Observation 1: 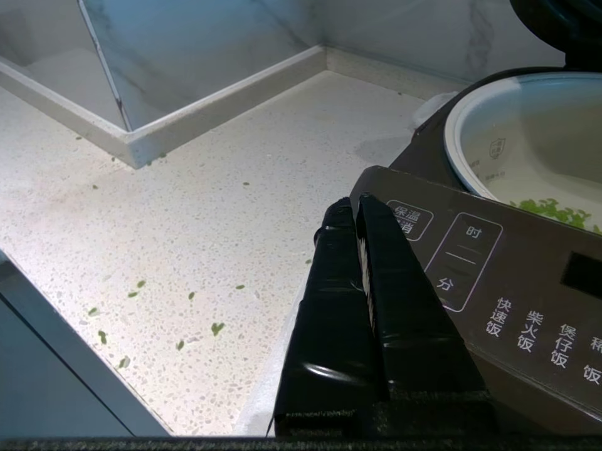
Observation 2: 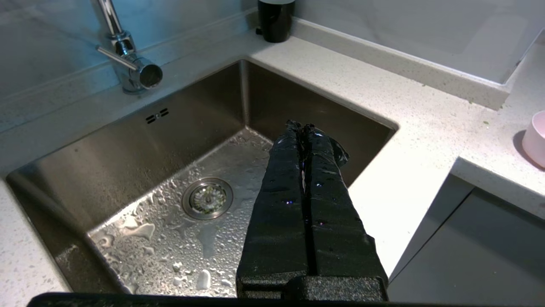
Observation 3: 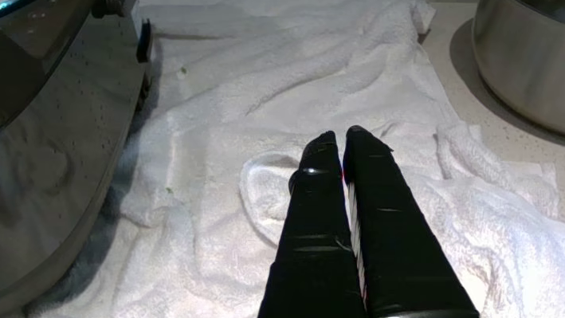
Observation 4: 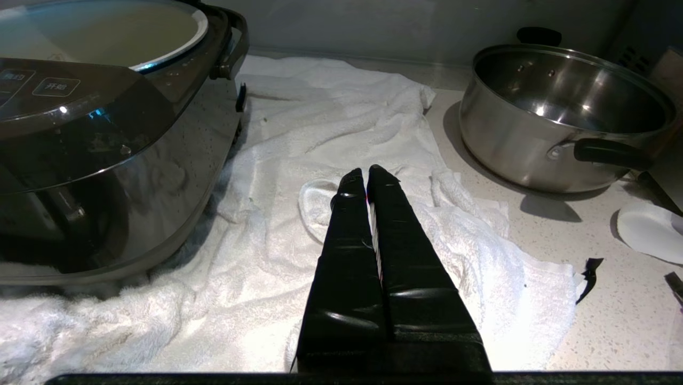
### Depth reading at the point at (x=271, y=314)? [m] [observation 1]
0.371 m.

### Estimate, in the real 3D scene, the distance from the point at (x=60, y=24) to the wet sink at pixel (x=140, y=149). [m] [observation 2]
0.244 m.

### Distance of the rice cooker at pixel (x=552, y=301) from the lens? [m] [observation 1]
0.135 m.

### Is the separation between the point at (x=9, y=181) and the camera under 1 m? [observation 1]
Yes.

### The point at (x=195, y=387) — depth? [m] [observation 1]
0.327 m.

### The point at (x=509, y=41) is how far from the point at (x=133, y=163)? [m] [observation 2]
0.727 m.

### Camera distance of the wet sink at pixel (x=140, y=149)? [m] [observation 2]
0.565 m.

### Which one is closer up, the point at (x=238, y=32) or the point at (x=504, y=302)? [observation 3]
The point at (x=504, y=302).

